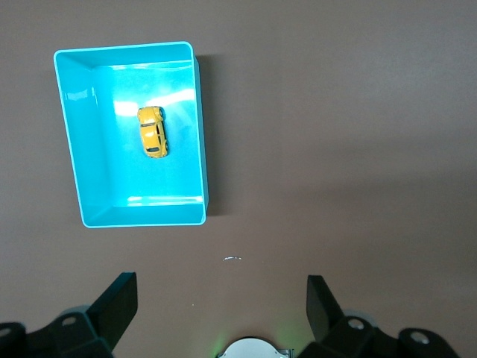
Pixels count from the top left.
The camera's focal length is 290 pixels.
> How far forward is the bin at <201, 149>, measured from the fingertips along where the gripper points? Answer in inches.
14.9 inches
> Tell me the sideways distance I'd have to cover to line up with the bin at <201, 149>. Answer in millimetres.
63 millimetres left
